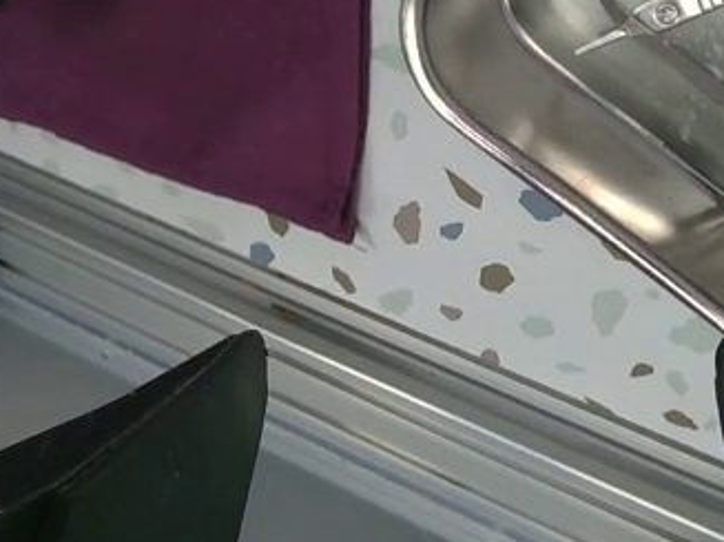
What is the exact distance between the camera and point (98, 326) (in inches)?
19.94

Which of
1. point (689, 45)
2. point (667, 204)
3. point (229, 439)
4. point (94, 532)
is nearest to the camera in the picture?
point (94, 532)

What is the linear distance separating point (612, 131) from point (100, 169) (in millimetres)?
254

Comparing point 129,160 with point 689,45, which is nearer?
point 689,45

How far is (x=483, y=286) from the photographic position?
33.3 cm

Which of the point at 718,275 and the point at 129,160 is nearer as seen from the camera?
the point at 718,275

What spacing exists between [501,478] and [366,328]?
91 mm

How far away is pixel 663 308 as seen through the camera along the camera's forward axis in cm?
29.2

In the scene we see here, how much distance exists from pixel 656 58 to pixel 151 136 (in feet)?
0.730

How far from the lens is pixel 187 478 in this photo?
0.380 ft

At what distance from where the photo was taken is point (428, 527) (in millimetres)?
440

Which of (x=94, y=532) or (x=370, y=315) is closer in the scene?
(x=94, y=532)

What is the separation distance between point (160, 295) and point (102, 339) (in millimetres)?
69

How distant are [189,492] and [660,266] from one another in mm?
156

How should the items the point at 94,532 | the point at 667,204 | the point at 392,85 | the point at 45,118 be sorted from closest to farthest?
the point at 94,532
the point at 667,204
the point at 392,85
the point at 45,118

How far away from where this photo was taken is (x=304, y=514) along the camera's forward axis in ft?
1.638

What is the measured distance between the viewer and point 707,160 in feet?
0.820

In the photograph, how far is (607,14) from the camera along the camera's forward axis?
24.2 cm

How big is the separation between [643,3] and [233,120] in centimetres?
17.3

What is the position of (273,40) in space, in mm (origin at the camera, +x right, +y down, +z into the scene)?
(-31, -82, 315)

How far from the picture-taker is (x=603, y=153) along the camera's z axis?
0.856ft

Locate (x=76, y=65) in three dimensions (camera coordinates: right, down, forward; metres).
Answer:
(-0.118, -0.087, 0.384)

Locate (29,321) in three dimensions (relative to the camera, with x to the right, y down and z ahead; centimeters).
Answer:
(-19.2, 2.9, 54.4)
